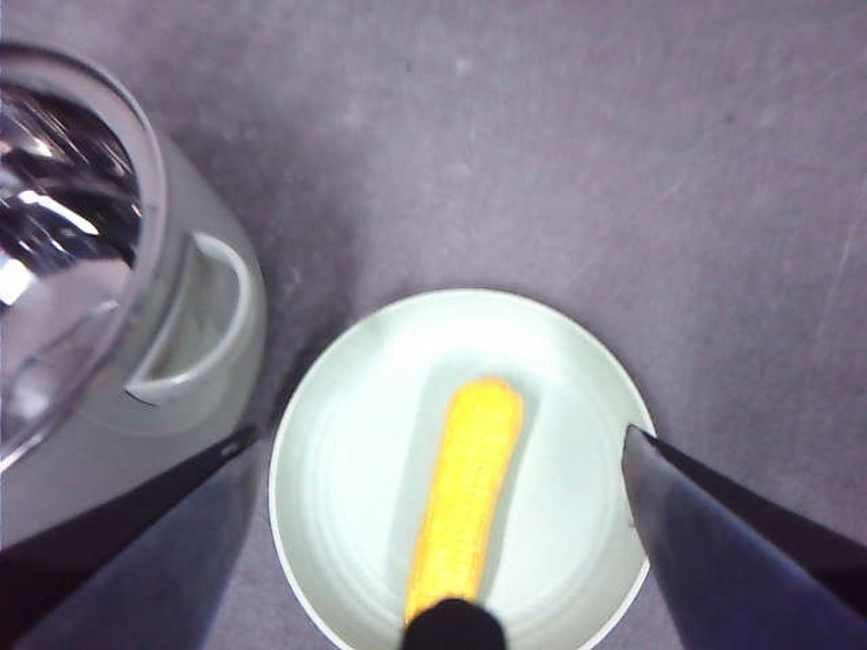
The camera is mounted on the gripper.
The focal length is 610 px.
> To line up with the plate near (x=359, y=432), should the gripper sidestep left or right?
left
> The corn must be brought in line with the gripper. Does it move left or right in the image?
left
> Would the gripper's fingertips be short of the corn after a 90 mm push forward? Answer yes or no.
Yes.
